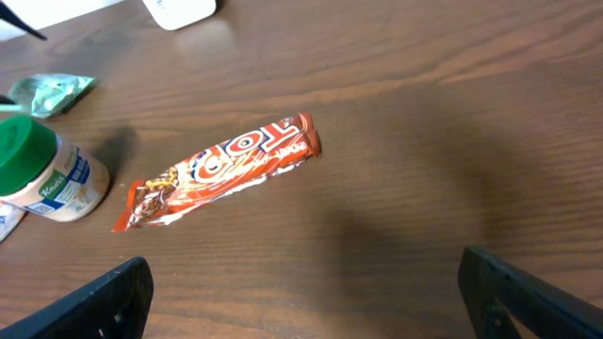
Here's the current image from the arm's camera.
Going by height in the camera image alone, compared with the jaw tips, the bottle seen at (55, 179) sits higher.
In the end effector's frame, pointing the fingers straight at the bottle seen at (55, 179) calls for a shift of 19.7 centimetres left and 3.8 centimetres down.
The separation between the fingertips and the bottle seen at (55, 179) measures 24.7 centimetres.
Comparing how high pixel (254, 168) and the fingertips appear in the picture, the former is higher.
